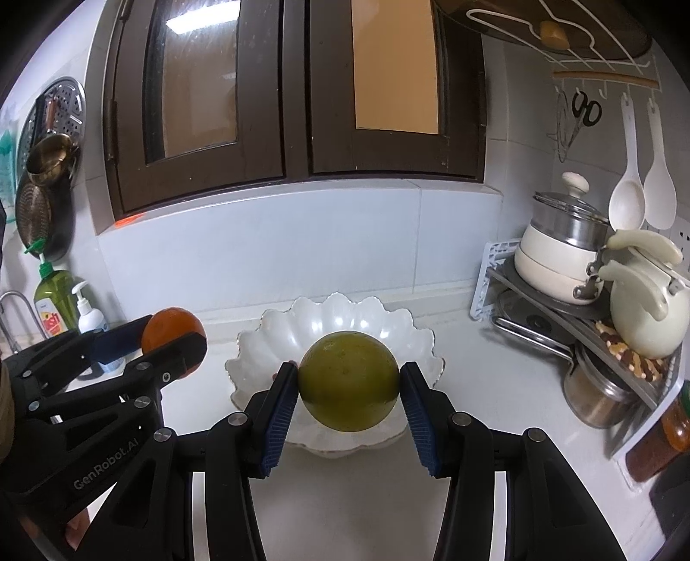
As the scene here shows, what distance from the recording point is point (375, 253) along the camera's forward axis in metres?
0.450

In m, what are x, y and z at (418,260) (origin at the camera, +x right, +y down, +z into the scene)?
(0.127, -0.066, 0.473)

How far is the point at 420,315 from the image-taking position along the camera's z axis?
20.39 inches

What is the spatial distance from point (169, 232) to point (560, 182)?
0.774 meters

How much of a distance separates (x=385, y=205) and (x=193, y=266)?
335 millimetres

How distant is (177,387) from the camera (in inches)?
14.00

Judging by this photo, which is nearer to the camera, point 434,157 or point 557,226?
point 557,226

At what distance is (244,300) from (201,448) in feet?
1.333

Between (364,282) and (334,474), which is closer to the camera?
(334,474)

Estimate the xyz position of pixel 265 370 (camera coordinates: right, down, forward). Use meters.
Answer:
(-0.124, 0.110, 0.370)

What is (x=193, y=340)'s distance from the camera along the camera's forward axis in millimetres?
128

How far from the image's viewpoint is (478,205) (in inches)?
17.20

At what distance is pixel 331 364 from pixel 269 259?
13.58 inches

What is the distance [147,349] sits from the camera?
12.3 centimetres

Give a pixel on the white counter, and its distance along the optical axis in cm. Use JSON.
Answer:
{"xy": [483, 380], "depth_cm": 36.8}

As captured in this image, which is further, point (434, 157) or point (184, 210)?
point (434, 157)

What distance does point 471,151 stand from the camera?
445mm

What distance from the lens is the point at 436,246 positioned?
0.466 meters
